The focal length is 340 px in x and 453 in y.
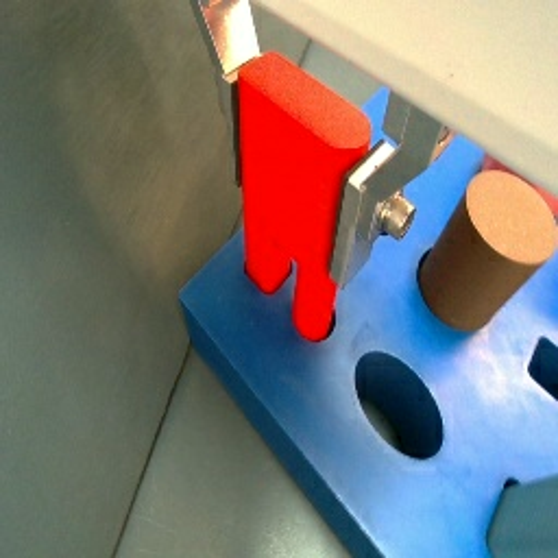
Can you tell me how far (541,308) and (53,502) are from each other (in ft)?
0.831

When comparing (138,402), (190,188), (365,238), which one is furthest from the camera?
(190,188)

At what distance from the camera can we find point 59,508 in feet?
0.501

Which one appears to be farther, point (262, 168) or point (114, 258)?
point (114, 258)

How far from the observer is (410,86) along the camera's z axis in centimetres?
6.7

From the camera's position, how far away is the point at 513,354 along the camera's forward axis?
172mm

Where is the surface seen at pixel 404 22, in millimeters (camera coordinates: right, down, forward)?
(26, -38, 67)

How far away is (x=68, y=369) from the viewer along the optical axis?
16.1cm

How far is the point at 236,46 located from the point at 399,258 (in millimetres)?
124

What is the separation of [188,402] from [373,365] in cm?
11.0

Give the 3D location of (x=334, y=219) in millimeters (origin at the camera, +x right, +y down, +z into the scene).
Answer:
(23, -17, 125)

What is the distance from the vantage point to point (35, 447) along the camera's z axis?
0.487 ft

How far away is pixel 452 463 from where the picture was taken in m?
0.151

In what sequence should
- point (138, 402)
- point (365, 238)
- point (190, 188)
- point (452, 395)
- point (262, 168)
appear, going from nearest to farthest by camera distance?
point (365, 238) < point (262, 168) < point (452, 395) < point (138, 402) < point (190, 188)

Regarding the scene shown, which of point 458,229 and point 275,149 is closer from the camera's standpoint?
point 275,149

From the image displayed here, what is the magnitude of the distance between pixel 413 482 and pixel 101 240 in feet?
0.571

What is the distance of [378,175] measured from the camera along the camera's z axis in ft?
0.335

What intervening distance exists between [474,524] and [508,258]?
0.085m

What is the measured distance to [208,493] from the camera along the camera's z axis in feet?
0.613

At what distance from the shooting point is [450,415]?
160 mm

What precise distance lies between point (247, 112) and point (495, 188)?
11.6 cm

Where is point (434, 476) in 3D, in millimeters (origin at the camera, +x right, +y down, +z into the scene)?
(71, 64, 148)

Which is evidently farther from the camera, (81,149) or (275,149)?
(81,149)
